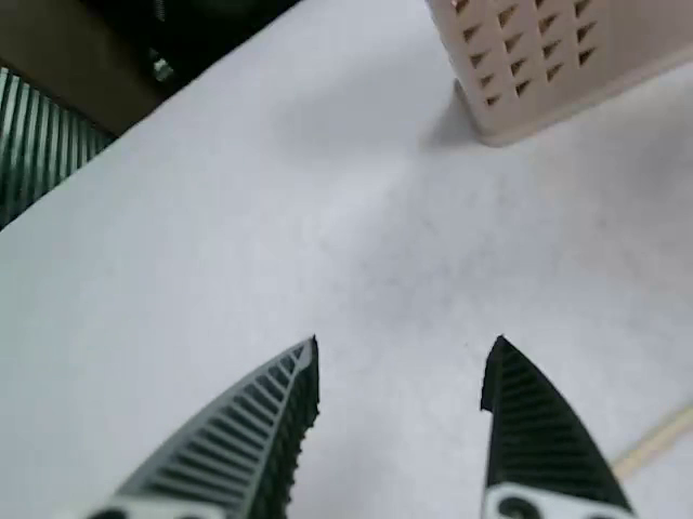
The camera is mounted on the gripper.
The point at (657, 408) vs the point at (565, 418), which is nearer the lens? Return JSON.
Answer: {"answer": "point at (565, 418)"}
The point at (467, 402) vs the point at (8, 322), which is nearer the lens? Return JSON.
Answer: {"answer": "point at (467, 402)"}
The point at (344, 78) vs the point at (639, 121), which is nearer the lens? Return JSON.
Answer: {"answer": "point at (639, 121)"}
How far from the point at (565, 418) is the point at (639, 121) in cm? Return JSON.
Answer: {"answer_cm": 20.5}
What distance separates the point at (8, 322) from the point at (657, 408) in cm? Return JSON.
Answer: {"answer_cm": 49.7}
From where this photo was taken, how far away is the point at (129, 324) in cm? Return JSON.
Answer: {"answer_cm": 36.3}
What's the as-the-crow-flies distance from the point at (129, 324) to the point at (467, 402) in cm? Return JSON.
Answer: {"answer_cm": 25.6}
